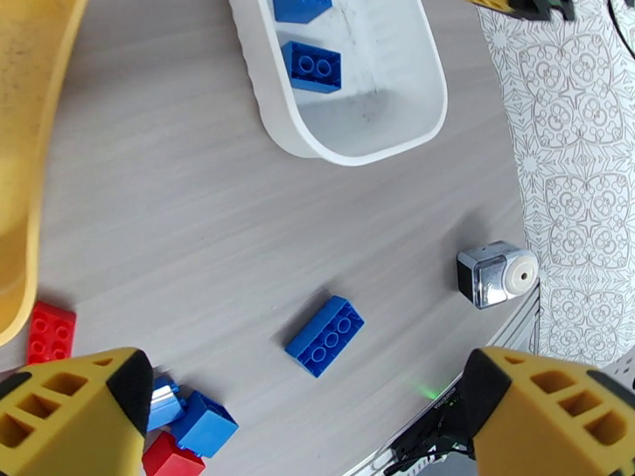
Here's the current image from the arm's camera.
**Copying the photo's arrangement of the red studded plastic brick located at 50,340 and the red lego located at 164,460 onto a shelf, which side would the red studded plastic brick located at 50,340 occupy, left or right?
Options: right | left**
left

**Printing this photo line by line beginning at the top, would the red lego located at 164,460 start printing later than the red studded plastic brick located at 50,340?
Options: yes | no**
yes

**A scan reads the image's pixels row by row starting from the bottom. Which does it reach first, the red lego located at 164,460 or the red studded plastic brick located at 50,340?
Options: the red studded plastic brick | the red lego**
the red lego

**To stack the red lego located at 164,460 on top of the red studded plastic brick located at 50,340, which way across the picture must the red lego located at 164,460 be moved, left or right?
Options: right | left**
left

